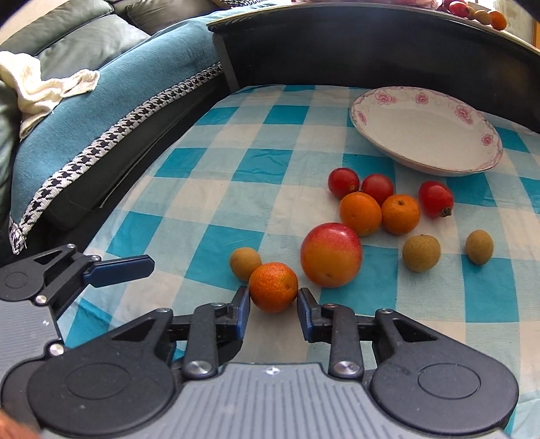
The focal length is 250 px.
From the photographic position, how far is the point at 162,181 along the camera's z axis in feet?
0.909

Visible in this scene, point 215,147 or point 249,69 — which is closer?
point 215,147

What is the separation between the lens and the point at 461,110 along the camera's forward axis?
222 mm

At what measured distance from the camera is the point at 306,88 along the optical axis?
1.178 feet

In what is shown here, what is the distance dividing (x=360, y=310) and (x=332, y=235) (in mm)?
55

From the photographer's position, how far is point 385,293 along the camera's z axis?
15.8 cm

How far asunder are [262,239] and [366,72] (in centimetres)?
30.7

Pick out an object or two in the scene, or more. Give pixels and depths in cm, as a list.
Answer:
- brown longan [244, 263]: 17.5 cm
- red-yellow apple [331, 254]: 14.7 cm
- small orange [273, 287]: 13.1 cm
- blue-and-white checked tablecloth [209, 188]: 25.3 cm
- flowered white plate [421, 94]: 25.3 cm
- teal sofa [101, 111]: 25.5 cm

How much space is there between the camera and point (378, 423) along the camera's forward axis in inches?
1.45

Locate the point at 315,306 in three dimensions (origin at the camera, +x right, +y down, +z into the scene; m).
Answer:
(0.019, 0.032, 0.108)

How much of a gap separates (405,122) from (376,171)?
3.71 inches

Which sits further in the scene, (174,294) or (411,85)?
(411,85)

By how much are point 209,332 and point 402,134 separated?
27.4cm

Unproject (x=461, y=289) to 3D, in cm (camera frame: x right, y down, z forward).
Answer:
(13.7, 4.0, 14.1)

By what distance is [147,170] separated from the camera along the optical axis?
301mm

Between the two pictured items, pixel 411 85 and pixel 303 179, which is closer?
pixel 303 179

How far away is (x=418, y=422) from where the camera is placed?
3.3cm

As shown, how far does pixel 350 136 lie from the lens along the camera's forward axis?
26.5 centimetres
